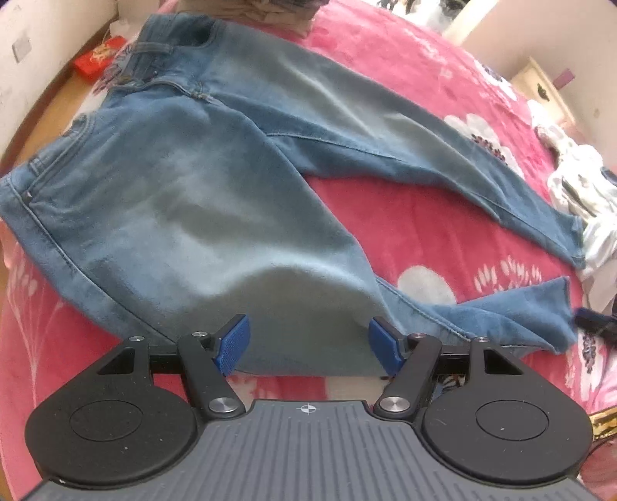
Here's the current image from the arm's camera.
In terms of depth, which comes first from the camera: the spot at pixel (x=331, y=405) or the spot at pixel (x=147, y=181)?
spot at pixel (x=331, y=405)

In terms of depth, which comes first from the camera: the spot at pixel (x=508, y=244) or the spot at pixel (x=72, y=246)?
spot at pixel (x=72, y=246)

In terms of depth, which comes first from the camera: the spot at pixel (x=310, y=496) or the spot at pixel (x=341, y=290)?
spot at pixel (x=310, y=496)

Range to the spot at pixel (x=106, y=123), in metres?
0.193

